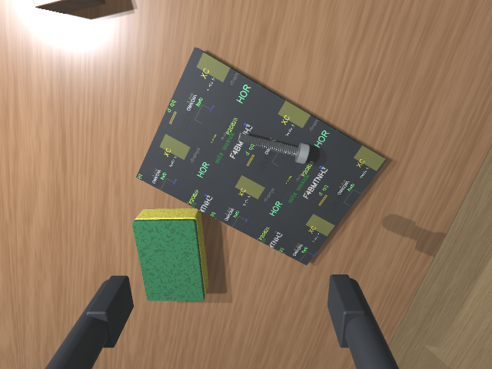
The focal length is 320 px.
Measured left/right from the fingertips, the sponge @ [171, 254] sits 3 inches left.
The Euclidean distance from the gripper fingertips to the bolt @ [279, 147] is 8 inches.
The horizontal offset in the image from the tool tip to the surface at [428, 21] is 6 inches right.
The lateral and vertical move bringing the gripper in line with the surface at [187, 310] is 3 inches left and 9 inches down.
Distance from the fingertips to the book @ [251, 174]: 8 inches.
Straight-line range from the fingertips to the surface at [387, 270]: 12 inches.
